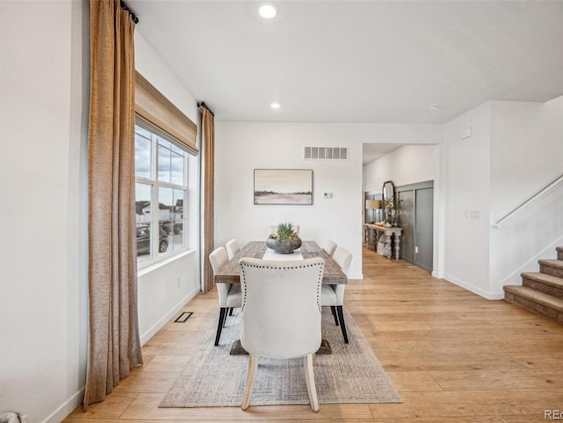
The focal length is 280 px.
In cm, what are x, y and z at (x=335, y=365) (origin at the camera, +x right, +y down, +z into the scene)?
(43, 121, 215)

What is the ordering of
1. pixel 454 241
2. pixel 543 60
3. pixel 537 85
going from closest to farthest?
pixel 543 60, pixel 537 85, pixel 454 241

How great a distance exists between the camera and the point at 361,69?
2.86 meters

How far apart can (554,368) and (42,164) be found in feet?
12.2

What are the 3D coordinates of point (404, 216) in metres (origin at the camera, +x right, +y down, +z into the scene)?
(2.91, 0.13, 6.40)

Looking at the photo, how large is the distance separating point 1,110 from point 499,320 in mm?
4365

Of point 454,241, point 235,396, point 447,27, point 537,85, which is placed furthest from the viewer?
point 454,241

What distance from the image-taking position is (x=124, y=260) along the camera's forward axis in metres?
1.96

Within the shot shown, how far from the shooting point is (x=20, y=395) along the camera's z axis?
55.1 inches

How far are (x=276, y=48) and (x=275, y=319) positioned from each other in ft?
7.52

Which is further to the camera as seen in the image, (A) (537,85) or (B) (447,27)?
(A) (537,85)

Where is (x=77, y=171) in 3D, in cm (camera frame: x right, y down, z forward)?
(-124, -25, 174)

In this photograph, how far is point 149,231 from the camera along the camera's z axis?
2996mm

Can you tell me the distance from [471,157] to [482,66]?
166 centimetres

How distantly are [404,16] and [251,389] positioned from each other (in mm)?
2828

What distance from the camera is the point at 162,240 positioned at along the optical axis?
3.32 metres

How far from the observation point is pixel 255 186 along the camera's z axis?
475 centimetres

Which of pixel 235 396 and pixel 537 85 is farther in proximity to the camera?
pixel 537 85

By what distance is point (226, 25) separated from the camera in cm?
222

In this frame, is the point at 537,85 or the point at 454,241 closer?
the point at 537,85

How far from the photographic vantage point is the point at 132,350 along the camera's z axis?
2139mm

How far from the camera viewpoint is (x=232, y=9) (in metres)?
2.05

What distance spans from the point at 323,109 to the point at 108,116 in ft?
9.85
